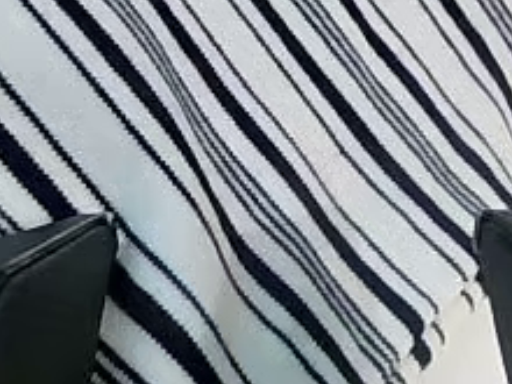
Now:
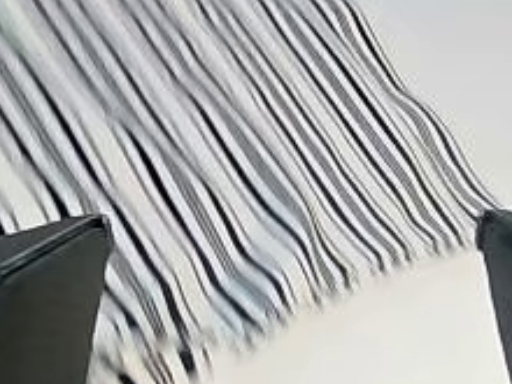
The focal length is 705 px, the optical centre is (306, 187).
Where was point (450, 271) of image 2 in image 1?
out of view
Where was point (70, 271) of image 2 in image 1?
on the gripper
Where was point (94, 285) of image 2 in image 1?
on the gripper
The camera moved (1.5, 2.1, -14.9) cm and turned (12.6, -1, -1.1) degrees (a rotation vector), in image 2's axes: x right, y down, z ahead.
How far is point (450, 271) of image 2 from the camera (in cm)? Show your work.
In image 1: out of view, so can't triangulate
Estimated depth: about 29.9 cm
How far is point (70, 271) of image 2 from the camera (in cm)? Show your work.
In image 1: it moves with the camera, so can't triangulate
Estimated depth: about 8.9 cm
